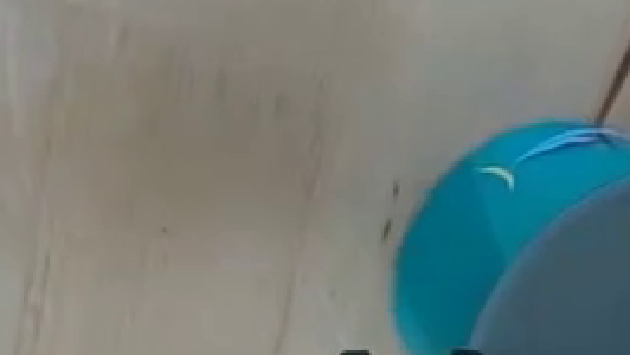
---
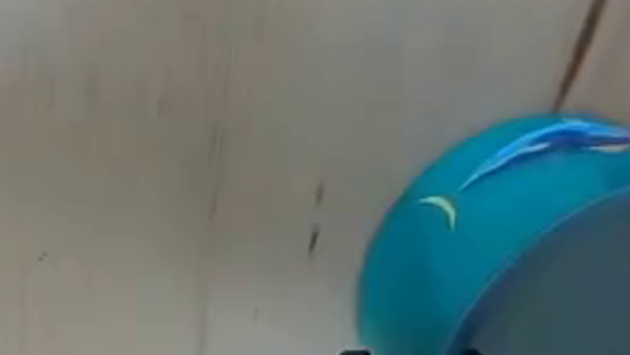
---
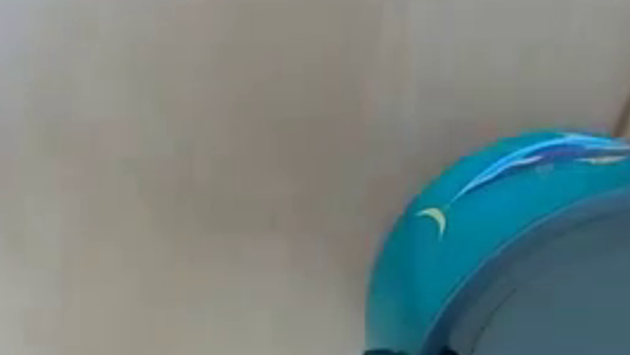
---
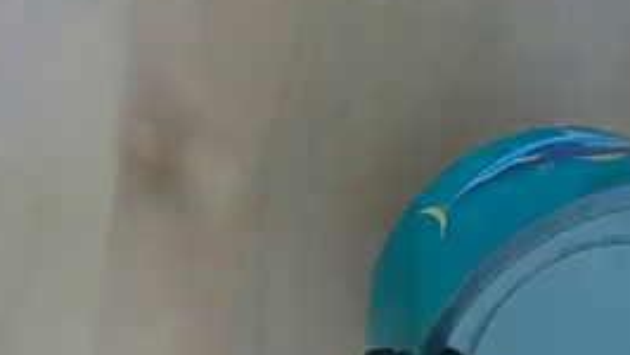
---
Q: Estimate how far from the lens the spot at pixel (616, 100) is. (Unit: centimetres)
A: Somewhere near 14.3 cm.
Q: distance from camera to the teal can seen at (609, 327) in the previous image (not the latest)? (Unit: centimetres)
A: About 13.3 cm.
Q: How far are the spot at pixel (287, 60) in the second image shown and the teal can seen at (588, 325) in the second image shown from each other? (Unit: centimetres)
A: Just about 6.8 cm.
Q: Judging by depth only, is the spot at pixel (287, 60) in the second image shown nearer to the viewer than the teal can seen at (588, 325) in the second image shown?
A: yes
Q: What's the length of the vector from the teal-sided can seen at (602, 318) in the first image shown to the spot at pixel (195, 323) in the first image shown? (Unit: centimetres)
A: roughly 7.3 cm
